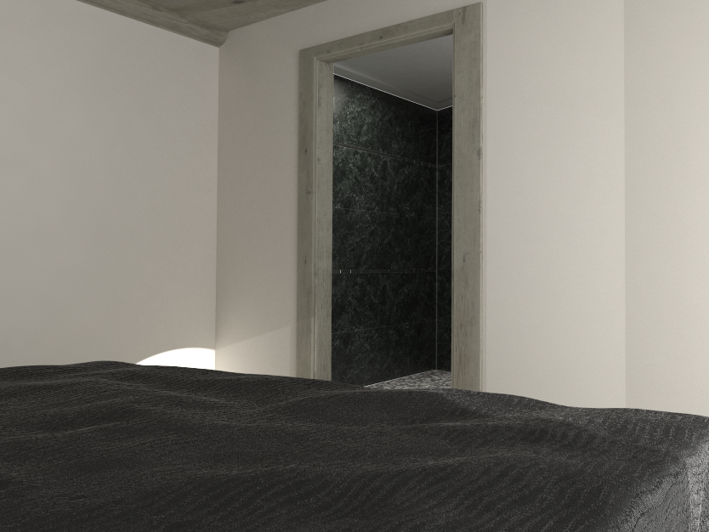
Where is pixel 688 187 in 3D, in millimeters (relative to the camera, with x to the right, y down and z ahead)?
(1481, -350, 3117)

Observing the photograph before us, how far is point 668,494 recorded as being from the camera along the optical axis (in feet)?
3.86

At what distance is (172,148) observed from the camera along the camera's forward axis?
528cm

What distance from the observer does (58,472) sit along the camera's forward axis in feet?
4.47

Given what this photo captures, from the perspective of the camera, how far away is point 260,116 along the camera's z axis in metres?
5.22

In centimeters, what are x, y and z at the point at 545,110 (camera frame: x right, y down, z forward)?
(95, -78, 360)

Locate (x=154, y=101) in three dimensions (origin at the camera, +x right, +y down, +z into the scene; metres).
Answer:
(-1.29, -1.08, 5.17)

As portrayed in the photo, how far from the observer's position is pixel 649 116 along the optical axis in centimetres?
326

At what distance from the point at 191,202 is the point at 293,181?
0.86 m

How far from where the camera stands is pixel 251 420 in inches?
68.5

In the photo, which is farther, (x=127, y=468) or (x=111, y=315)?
(x=111, y=315)

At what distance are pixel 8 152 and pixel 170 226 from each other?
3.64 ft

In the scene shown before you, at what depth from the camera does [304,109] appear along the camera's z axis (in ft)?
15.9

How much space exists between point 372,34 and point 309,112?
690mm

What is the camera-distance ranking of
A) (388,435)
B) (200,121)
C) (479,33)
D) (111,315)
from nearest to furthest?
(388,435)
(479,33)
(111,315)
(200,121)

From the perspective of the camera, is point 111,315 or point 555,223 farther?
point 111,315

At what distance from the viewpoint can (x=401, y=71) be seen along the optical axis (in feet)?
21.5

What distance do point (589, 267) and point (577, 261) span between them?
7 cm

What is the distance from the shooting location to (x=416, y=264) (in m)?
7.69

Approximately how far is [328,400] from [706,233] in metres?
2.04

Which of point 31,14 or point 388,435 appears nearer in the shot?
point 388,435

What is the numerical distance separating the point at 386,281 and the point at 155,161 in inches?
108

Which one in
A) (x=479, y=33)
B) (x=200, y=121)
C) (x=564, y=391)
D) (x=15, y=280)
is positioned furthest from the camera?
(x=200, y=121)
